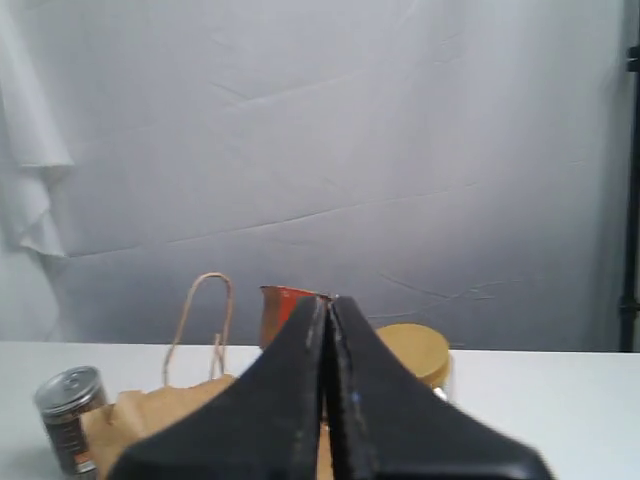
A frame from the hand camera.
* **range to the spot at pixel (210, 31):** 92.5 centimeters
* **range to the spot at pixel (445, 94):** 87.6 centimeters
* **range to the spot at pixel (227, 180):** 102.9 centimeters
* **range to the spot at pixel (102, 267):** 119.1 centimeters
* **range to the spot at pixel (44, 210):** 115.2 centimeters
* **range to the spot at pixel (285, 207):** 102.3 centimeters
